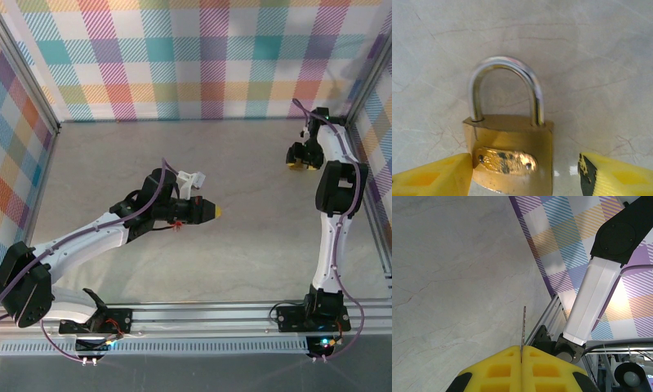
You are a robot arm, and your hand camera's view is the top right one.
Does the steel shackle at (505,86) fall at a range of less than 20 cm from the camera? yes
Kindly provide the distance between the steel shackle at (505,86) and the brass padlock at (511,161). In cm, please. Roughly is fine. 4 cm
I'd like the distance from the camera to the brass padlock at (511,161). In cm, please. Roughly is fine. 8 cm
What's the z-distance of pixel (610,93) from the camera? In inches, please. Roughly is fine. 3 in
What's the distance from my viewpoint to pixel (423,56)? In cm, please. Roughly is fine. 9 cm
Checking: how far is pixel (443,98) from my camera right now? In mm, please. 94 mm
